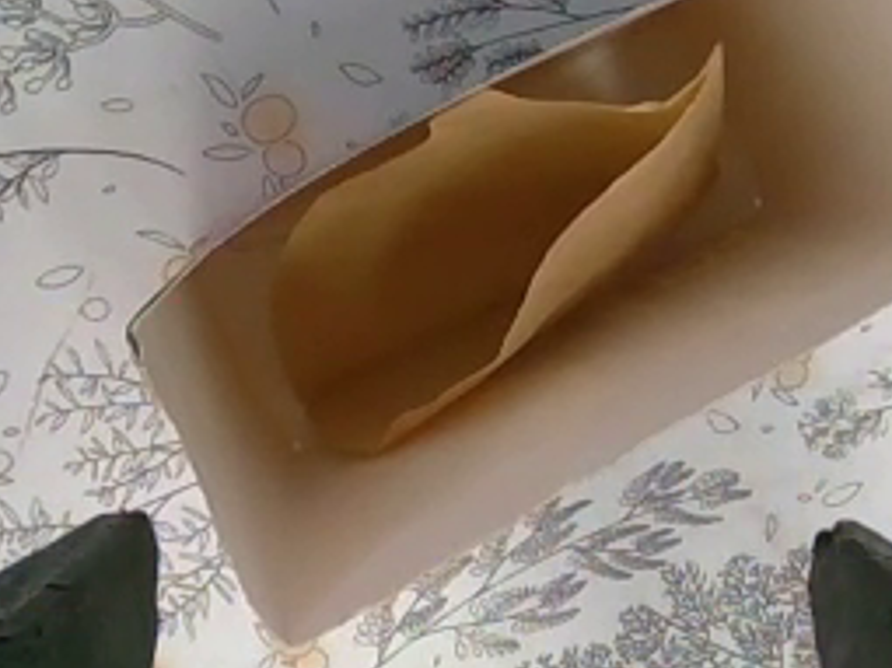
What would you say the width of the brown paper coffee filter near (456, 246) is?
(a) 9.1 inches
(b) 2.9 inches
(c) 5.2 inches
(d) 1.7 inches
d
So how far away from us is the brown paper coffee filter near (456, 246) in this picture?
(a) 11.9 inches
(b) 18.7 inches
a
